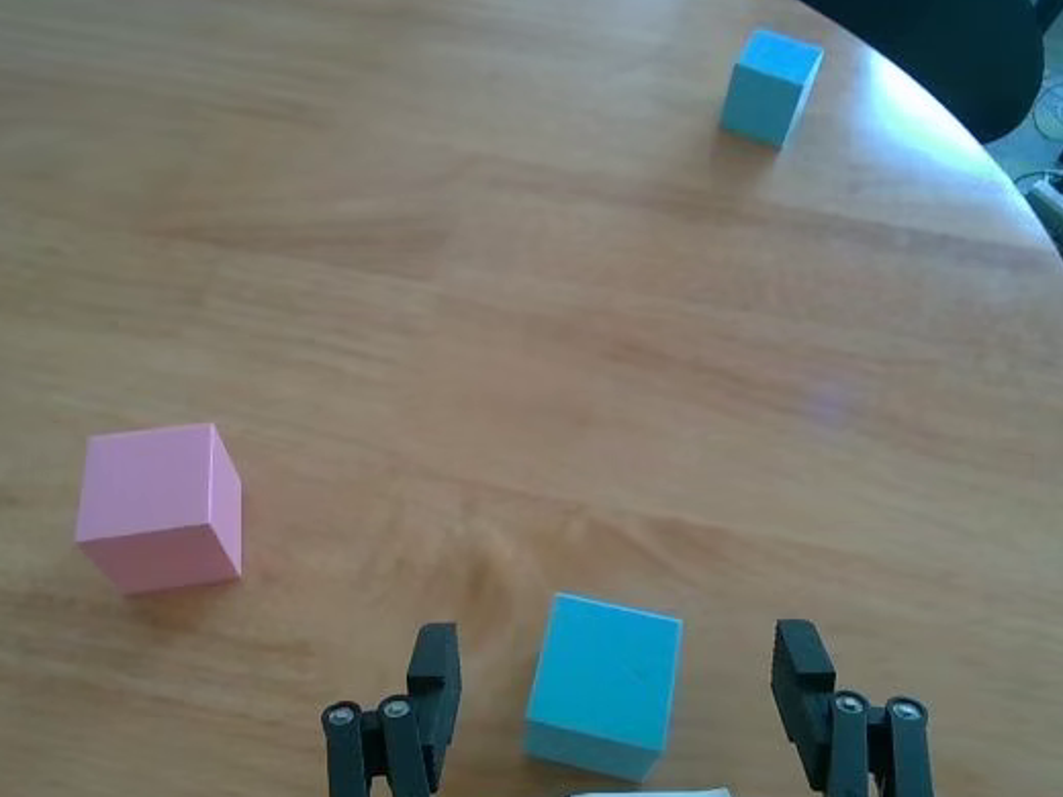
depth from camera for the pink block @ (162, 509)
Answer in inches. 7.4 inches.
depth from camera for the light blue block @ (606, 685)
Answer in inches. 6.8 inches.
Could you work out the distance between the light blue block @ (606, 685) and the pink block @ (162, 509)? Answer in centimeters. 11.2 centimeters.
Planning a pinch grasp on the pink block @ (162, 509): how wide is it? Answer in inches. 1.6 inches.
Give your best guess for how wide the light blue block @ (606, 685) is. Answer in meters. 0.030 meters.
